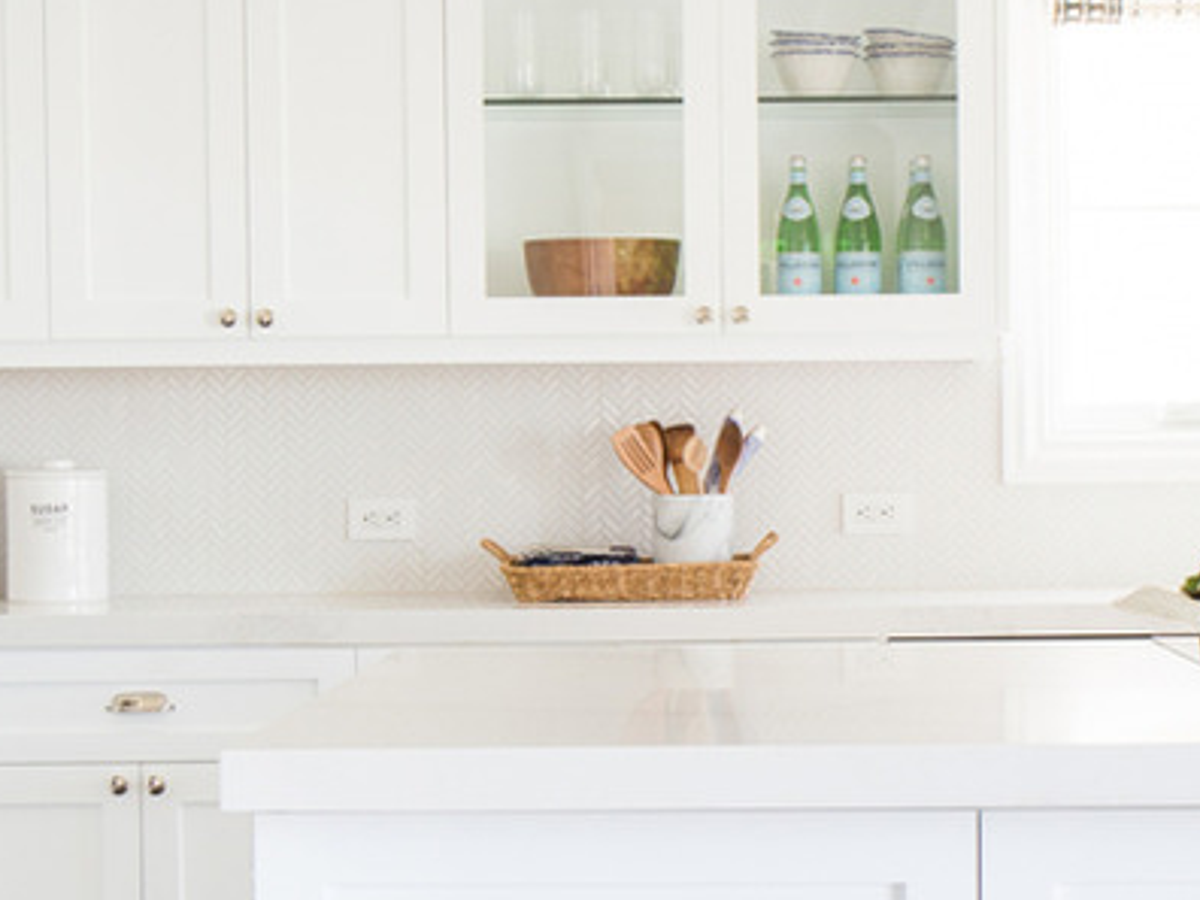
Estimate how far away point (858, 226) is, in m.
4.480
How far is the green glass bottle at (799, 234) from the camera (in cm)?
448.4
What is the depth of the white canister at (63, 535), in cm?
450.4
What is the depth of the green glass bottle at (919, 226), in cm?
447.3
